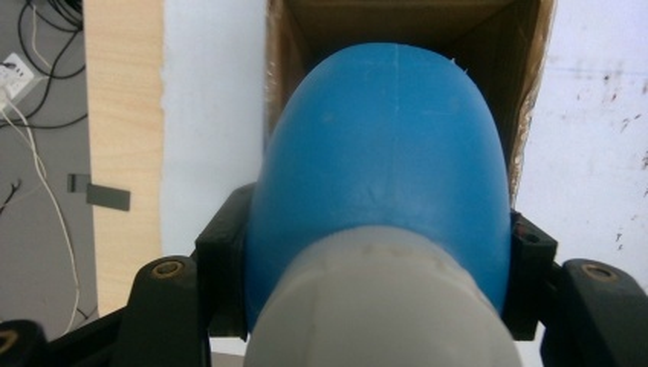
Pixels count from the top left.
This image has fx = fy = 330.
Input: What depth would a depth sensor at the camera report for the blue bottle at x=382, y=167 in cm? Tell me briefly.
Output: I'd estimate 7.0 centimeters.
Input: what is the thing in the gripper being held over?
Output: an open cardboard box
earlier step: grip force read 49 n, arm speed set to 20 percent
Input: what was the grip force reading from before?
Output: the grip force read 49 n.
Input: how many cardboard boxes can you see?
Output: just one
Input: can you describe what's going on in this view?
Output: a black gripper is holding a rounded blue object with a whitish part at the near end, over an open cardboard box. the box sits on a white surface with a strip of light wood along the left. past the wood there's a grey floor with some cables on it.
